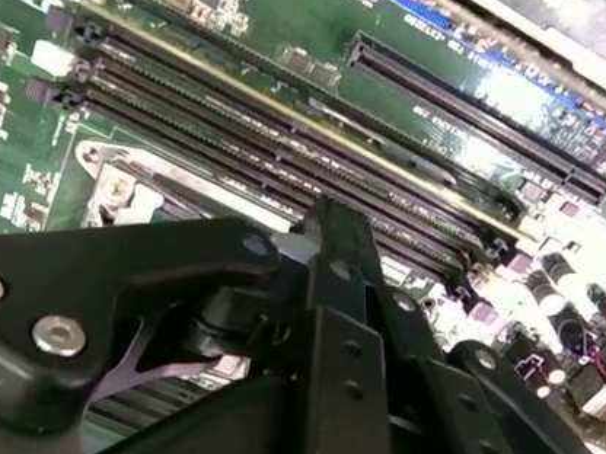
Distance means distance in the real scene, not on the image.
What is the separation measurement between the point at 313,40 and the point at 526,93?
0.066 m

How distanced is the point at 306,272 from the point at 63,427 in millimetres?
61

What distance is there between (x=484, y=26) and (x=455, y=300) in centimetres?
10.9

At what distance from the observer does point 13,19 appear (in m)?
0.172

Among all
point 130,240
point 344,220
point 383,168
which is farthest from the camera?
point 383,168

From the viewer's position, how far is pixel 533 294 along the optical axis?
0.675 feet

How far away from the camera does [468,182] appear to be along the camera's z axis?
0.187m

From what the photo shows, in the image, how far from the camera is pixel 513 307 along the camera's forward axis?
21.0cm

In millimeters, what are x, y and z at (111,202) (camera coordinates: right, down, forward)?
(-63, -8, 188)

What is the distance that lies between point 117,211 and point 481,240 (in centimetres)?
12.1

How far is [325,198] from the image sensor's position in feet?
0.526

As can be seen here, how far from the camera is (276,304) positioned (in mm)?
112

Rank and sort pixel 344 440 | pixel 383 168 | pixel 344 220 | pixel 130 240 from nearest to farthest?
1. pixel 344 440
2. pixel 130 240
3. pixel 344 220
4. pixel 383 168

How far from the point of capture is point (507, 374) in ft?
0.393

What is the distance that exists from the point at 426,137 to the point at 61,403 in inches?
5.58

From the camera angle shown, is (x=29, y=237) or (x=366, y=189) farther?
(x=366, y=189)

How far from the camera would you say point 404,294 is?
0.133 metres

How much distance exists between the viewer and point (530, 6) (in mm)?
101

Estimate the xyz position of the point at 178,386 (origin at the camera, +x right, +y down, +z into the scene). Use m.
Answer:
(-0.050, 0.064, 0.227)

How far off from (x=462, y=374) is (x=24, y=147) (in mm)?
157

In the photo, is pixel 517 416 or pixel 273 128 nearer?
pixel 517 416

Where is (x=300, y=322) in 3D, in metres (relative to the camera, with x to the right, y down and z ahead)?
(0.000, 0.017, 0.103)

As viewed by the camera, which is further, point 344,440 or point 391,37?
point 391,37
